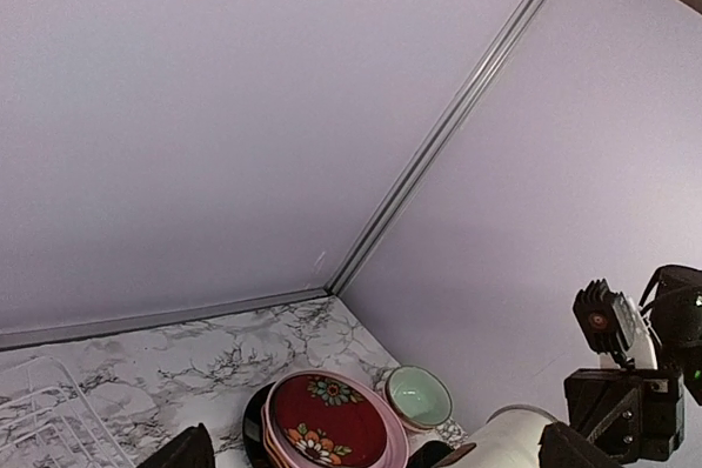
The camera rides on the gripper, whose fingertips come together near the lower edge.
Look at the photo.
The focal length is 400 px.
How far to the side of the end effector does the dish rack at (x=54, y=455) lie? 12.9 inches to the left or so.
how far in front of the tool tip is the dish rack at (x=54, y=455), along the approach 4.0 inches in the pointing direction.
